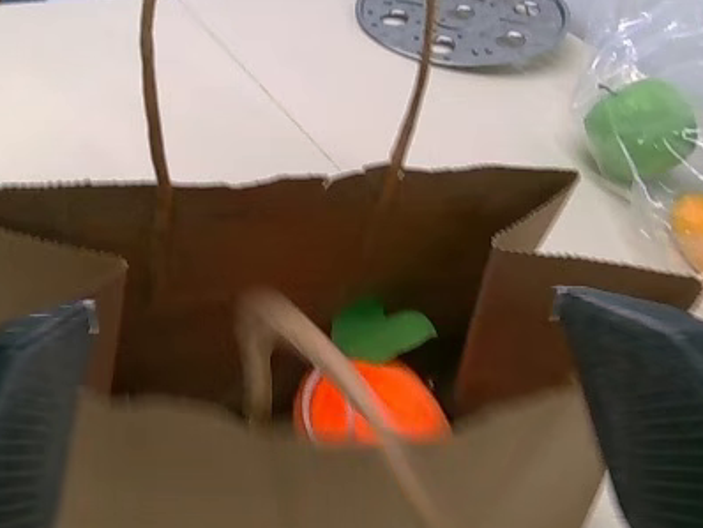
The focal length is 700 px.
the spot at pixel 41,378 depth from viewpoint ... 7.6 centimeters.
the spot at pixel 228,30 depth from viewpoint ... 66.7 centimeters.
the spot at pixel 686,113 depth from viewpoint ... 52.3 centimeters.
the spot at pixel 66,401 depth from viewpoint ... 8.4 centimeters.
